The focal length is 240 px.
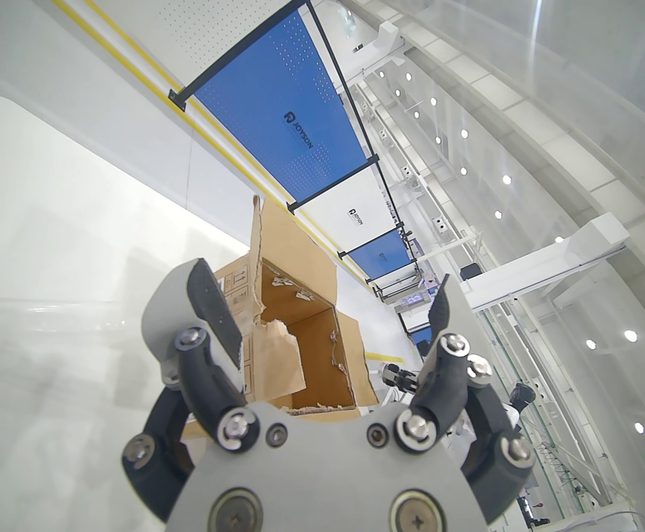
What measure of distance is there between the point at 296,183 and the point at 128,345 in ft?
8.379

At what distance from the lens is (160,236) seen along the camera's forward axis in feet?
1.433

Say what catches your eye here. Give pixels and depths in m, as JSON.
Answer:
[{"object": "high ceiling", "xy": [505, 59], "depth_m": 6.451}]

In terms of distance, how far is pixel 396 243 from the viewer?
164.75 inches

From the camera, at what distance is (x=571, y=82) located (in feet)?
17.064

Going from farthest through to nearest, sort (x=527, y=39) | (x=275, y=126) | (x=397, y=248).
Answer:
(x=527, y=39)
(x=397, y=248)
(x=275, y=126)

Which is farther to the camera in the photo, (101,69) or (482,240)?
(482,240)

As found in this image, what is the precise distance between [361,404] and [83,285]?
535 mm

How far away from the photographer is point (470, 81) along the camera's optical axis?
730.9cm

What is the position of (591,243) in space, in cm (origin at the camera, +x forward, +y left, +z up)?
(519.6, -616.3, 54.7)

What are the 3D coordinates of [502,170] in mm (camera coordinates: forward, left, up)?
(7463, -5538, 3087)

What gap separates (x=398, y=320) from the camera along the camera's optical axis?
6.887 m

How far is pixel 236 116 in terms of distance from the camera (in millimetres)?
1938

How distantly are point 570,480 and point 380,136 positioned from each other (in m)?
12.158

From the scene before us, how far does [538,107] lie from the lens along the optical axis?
6.383 metres

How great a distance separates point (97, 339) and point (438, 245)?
27.588 ft

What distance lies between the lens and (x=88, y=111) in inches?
40.90
